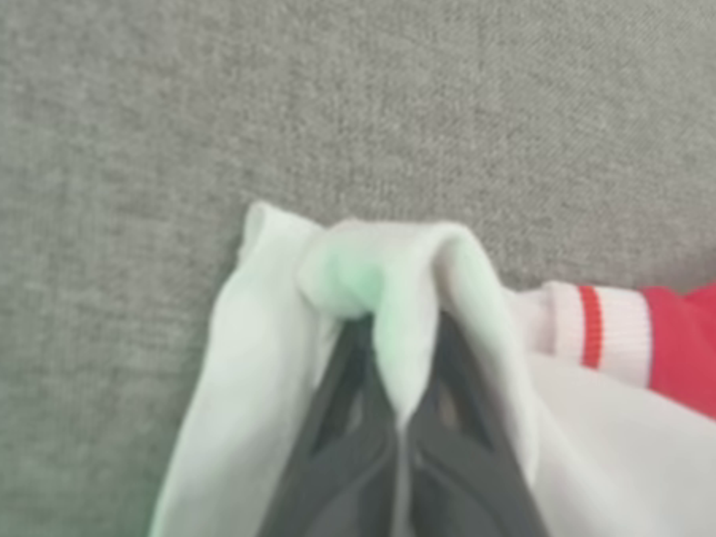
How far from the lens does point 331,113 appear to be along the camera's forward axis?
0.099 metres

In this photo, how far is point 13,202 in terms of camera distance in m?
0.077

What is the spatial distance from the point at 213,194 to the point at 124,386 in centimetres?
2.3

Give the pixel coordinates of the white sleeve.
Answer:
[416, 269]

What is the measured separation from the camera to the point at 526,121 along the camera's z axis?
0.400ft

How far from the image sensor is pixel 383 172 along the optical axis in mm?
101

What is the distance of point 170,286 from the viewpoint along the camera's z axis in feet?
0.272

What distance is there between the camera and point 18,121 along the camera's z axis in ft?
0.260

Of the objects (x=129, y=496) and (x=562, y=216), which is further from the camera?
(x=562, y=216)

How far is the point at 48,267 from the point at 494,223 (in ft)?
0.199

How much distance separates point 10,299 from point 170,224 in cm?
1.7

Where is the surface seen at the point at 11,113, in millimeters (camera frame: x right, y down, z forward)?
(-35, -16, 79)

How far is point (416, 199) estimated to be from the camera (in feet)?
0.339

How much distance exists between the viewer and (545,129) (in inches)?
4.90

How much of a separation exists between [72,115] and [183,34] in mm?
17

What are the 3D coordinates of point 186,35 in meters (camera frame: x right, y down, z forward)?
(-0.020, -0.028, 0.092)
